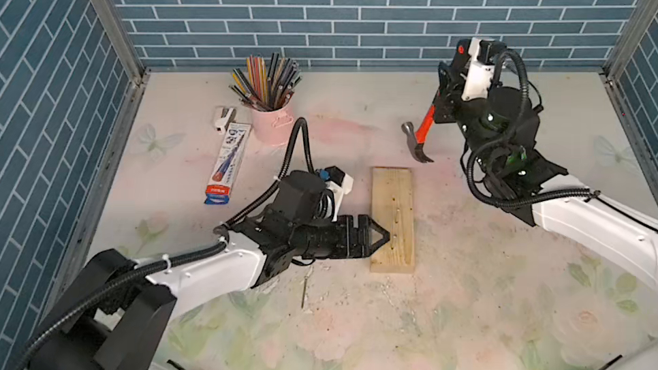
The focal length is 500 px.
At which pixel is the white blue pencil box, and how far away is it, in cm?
(220, 184), 101.2 cm
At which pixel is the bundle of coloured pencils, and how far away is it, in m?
(261, 84), 1.044 m
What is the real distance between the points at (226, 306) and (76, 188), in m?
0.416
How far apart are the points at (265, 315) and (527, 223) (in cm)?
48.0
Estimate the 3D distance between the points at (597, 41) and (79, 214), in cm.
122.9
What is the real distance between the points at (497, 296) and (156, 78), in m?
0.914
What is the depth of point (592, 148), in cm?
108.9
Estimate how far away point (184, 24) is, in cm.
117.2
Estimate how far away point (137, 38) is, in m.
1.197
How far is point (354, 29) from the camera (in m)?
1.173
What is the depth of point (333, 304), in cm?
87.4
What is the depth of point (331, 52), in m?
1.238
